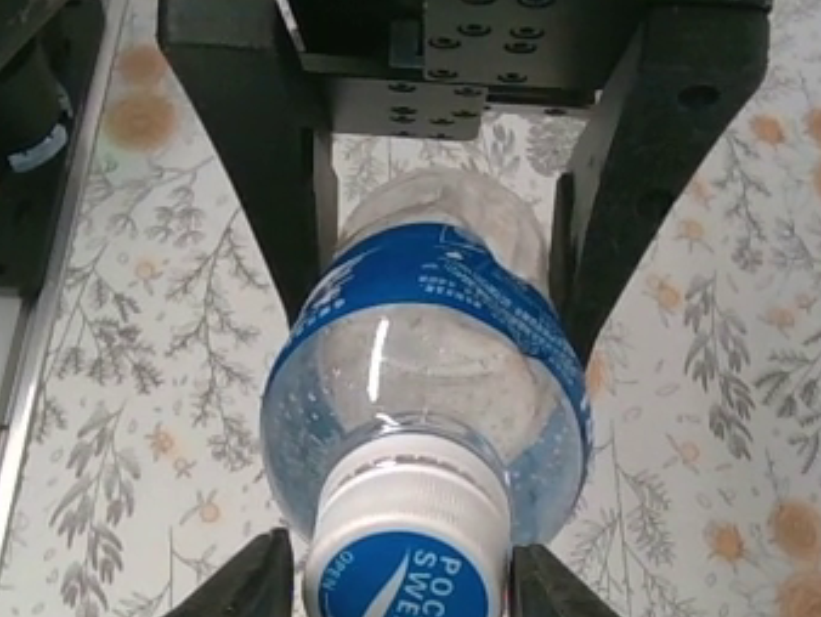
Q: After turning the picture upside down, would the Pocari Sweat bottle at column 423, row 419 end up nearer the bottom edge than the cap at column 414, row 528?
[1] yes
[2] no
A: [1]
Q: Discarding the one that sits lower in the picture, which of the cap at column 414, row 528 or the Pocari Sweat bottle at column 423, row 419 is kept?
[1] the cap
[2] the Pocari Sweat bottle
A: [2]
